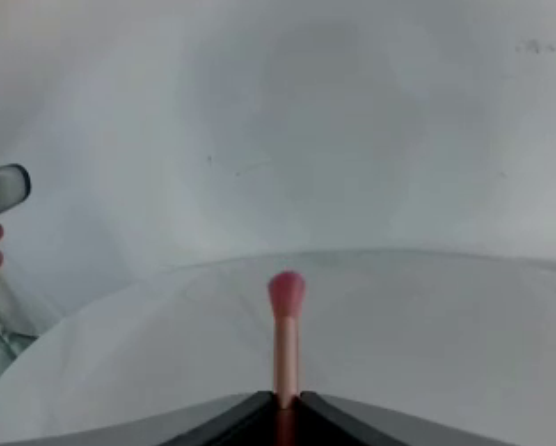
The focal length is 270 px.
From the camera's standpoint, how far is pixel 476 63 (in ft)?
0.990

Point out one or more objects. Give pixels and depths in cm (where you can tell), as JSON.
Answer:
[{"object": "slim pink makeup brush", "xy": [285, 354]}, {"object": "round white table", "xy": [519, 336], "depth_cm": 24.7}]

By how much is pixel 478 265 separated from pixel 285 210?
0.352 metres

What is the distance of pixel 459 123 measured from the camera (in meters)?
0.341

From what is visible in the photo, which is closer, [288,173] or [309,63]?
[309,63]

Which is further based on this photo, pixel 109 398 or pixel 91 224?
pixel 91 224

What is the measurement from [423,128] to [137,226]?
67.9 centimetres

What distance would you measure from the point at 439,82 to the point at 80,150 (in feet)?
2.724

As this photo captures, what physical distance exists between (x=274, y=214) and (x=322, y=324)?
23.5cm

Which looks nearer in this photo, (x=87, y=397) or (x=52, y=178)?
(x=87, y=397)

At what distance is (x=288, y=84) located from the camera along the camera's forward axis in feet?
1.367

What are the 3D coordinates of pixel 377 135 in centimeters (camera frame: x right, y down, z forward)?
(14.9, -13.6, 39.5)

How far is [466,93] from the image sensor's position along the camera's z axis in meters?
0.323

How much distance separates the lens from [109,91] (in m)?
0.550

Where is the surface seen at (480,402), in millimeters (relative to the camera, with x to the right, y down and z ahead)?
(213, 180, 198)

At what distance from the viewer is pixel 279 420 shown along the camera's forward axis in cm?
8.6

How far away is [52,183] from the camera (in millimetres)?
777

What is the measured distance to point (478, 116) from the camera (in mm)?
326
